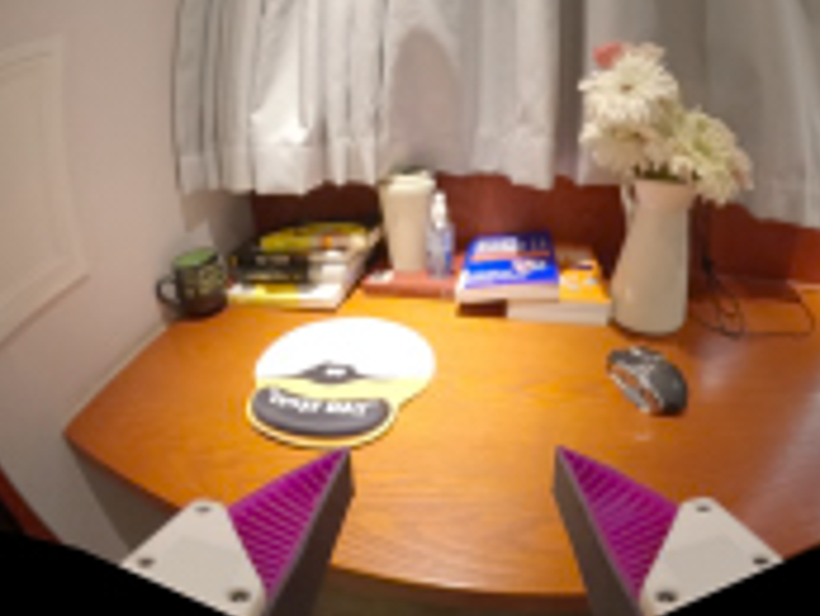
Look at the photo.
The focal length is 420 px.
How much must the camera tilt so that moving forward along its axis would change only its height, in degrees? Roughly 61°
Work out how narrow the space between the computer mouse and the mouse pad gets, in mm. Roughly 213mm
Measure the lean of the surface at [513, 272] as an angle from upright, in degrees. Roughly 84°
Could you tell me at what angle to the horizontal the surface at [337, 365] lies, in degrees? Roughly 2°
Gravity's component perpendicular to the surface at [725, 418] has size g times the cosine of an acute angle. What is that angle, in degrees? Roughly 0°
